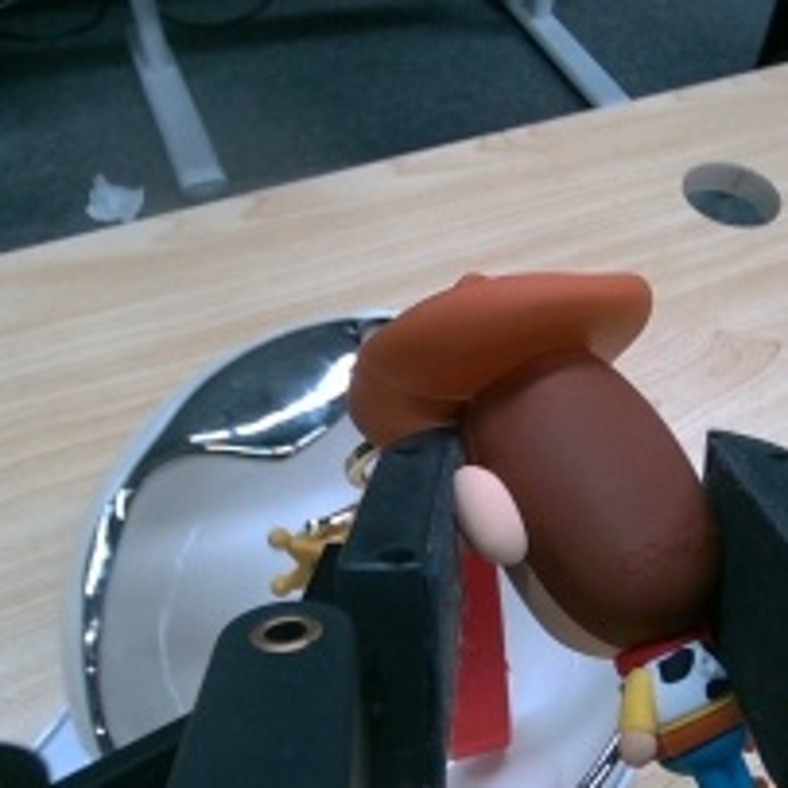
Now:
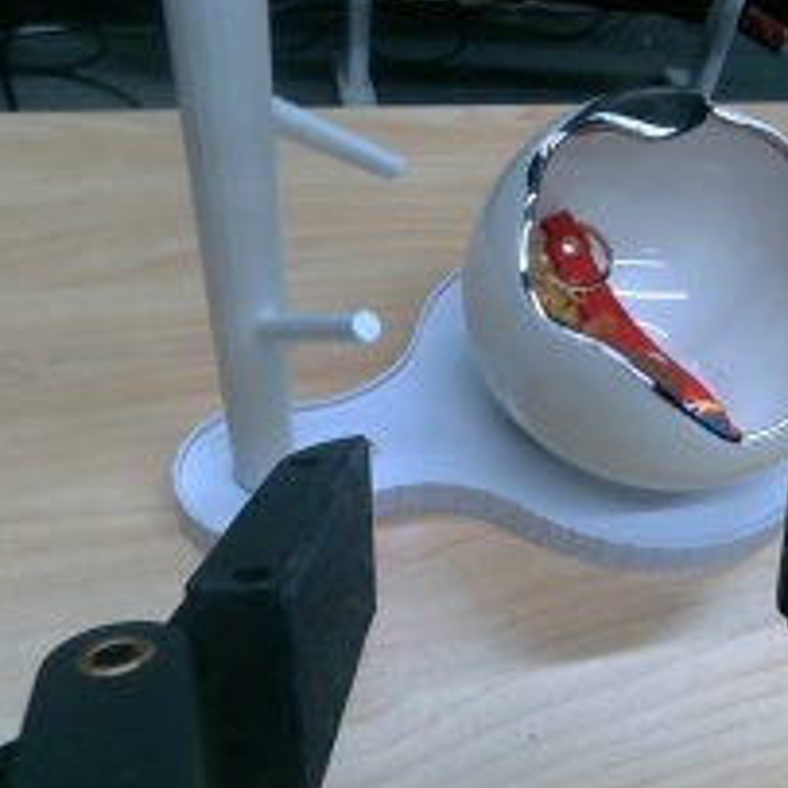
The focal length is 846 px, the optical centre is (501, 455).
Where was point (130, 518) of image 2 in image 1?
out of view
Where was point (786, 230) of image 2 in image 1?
hidden
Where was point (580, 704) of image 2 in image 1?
out of view
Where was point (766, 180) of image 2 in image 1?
hidden
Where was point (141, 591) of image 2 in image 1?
out of view
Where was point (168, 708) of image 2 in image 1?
on the gripper
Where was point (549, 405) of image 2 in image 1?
out of view
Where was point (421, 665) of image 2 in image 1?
out of view
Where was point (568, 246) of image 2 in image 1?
hidden
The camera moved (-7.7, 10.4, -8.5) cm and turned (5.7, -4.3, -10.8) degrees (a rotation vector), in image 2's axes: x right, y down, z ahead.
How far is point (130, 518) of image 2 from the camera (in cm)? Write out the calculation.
Same point in image 1: out of view, so can't triangulate
Estimated depth ≈ 27.5 cm
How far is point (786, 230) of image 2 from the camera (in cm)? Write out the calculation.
Same point in image 1: hidden, so can't triangulate
Estimated depth ≈ 30.6 cm
